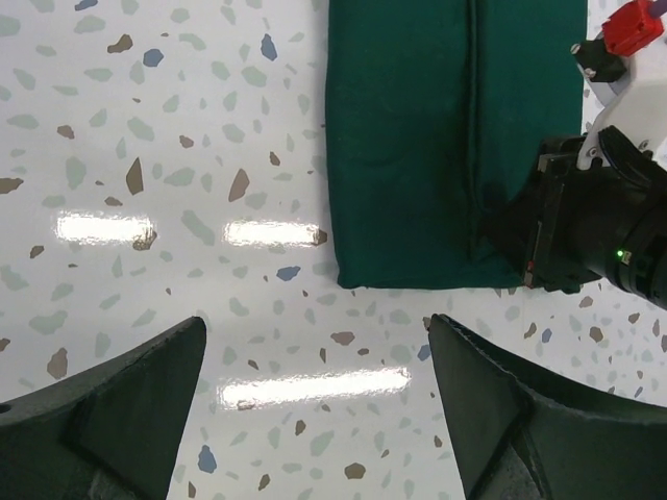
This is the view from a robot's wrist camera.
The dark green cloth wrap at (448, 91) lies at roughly 34.7 cm from the camera.
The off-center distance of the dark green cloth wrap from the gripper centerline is 10.3 cm right.
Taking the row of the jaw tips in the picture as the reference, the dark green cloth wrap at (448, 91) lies above it.
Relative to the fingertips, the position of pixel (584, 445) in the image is lower.
